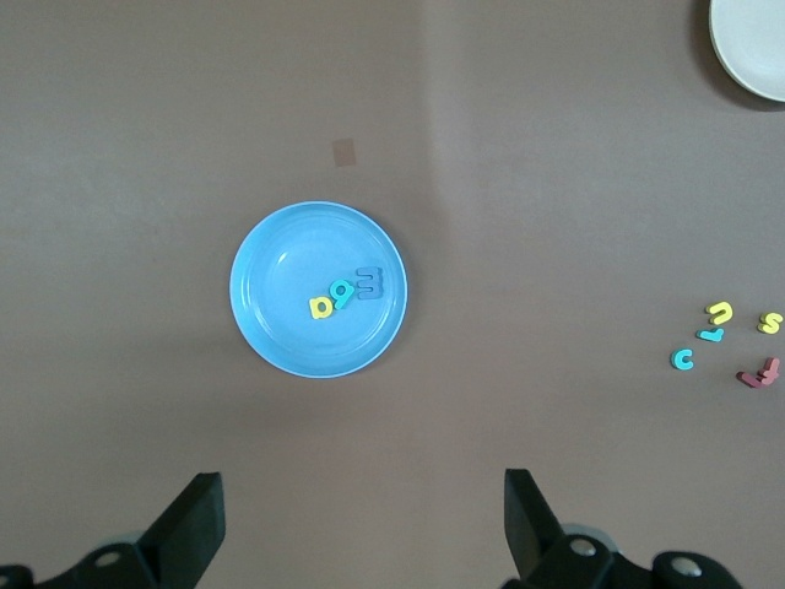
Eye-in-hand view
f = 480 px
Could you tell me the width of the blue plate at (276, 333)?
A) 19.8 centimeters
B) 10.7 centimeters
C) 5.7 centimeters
A) 19.8 centimeters
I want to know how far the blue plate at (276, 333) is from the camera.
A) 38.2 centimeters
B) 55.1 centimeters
B) 55.1 centimeters
